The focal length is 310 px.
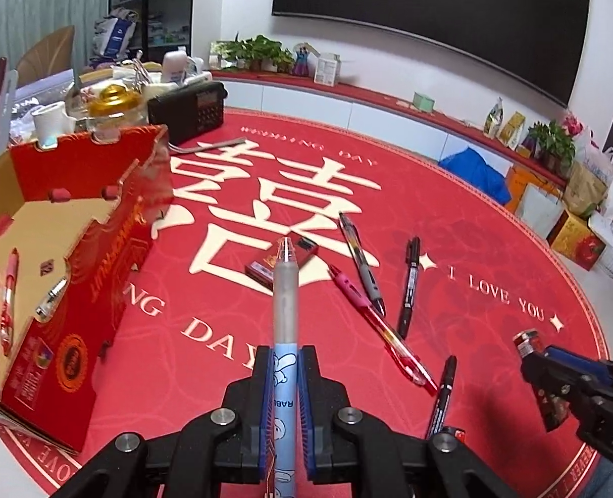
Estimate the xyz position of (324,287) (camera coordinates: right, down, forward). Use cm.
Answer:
(1.5, 3.3, 26.2)

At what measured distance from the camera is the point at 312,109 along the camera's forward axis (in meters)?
1.684

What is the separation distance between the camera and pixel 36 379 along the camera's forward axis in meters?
0.094

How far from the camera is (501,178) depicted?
50.76 inches

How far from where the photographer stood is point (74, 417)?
0.401 ft

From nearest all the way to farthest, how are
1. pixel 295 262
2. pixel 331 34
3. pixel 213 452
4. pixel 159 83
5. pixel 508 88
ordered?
1. pixel 213 452
2. pixel 295 262
3. pixel 159 83
4. pixel 508 88
5. pixel 331 34

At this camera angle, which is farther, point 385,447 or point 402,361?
point 402,361

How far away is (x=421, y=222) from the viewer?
37.3 cm

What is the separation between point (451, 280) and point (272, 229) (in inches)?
7.56

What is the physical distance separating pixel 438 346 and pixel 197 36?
7.320 feet

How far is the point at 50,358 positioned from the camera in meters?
0.108

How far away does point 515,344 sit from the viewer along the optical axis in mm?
157

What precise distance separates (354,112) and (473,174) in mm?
723

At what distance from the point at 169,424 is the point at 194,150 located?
38.9 centimetres

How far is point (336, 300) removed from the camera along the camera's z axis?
0.254 metres

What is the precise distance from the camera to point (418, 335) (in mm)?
237

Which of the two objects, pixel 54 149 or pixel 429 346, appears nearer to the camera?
pixel 429 346

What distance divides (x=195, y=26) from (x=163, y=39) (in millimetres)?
347

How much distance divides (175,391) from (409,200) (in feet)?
1.196

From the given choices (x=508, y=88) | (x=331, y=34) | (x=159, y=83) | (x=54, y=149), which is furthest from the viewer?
(x=331, y=34)

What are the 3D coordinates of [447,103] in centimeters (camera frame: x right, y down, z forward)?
(87.1, -90.9, 162.3)

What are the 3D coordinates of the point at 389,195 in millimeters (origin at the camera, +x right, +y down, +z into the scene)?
(114, -75, 412)

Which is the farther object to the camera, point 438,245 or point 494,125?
point 494,125
